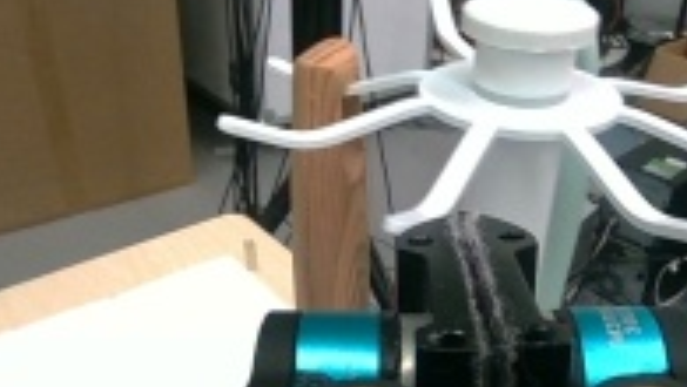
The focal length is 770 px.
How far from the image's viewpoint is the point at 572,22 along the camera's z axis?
13.5cm

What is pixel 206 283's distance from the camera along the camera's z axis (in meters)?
0.801

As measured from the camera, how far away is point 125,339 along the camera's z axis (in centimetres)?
72.1

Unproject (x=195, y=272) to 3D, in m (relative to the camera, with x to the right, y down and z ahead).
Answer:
(-0.156, 0.085, 0.817)

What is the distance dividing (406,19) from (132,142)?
102.3 centimetres

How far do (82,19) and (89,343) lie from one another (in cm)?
144.3

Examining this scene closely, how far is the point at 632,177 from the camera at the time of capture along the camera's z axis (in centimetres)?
168.4

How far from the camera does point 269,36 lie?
1904mm

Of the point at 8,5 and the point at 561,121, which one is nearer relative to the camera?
the point at 561,121

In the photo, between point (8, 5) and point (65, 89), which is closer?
point (8, 5)

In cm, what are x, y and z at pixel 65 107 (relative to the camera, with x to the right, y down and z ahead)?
(-71.6, -21.9, 203.6)

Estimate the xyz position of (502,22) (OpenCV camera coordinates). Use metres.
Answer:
(0.028, -0.029, 0.134)

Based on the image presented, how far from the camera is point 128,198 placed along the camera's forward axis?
224.4cm

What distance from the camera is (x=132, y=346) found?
71.1 cm

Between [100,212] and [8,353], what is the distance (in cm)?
152.1

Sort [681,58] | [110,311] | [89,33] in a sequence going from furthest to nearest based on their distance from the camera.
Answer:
[681,58]
[89,33]
[110,311]

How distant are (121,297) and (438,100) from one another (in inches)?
27.02

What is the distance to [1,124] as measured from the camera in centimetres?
196.7

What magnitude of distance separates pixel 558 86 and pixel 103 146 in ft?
6.959

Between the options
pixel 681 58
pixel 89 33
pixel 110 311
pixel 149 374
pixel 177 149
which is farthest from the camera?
pixel 681 58

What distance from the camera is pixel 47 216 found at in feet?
6.988

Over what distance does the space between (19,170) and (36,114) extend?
157mm
